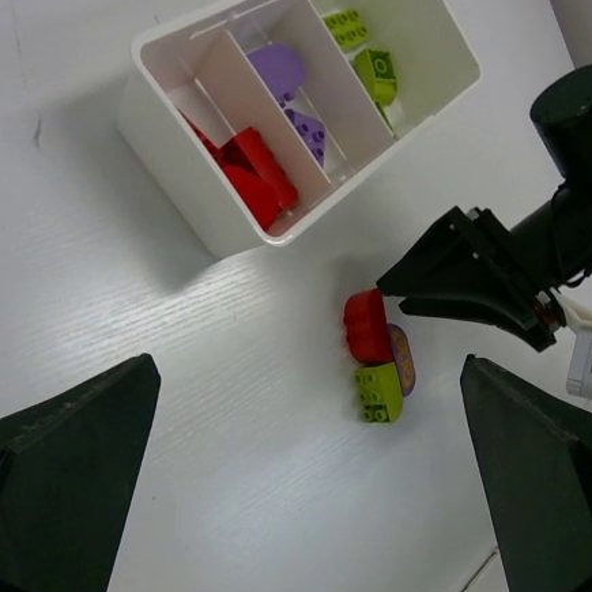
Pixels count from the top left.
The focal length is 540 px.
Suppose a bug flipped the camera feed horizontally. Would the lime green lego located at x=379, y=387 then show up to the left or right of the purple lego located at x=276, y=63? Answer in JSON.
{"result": "left"}
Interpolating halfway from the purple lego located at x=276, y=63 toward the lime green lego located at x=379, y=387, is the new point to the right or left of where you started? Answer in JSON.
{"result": "right"}
